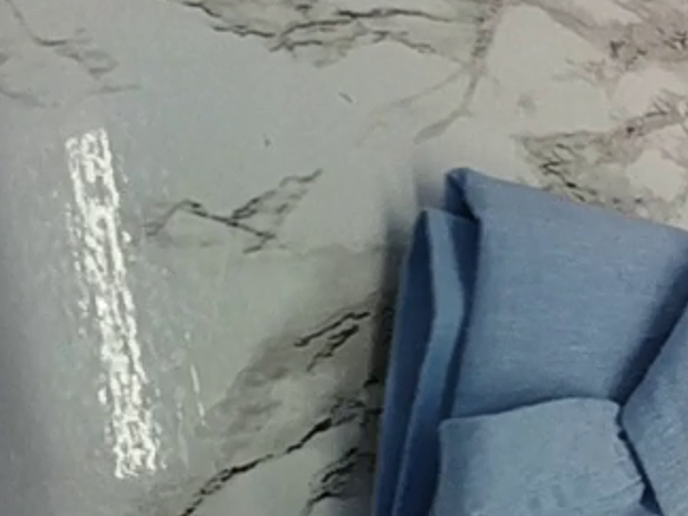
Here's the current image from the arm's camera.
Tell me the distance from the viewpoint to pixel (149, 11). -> 121 millimeters
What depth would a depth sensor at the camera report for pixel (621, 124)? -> 169 millimeters
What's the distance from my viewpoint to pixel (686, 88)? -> 183 millimeters
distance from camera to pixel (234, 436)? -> 121 millimeters
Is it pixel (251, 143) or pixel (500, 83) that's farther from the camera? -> pixel (500, 83)
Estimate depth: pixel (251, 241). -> 126 millimeters
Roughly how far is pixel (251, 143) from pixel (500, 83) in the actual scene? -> 60 millimeters
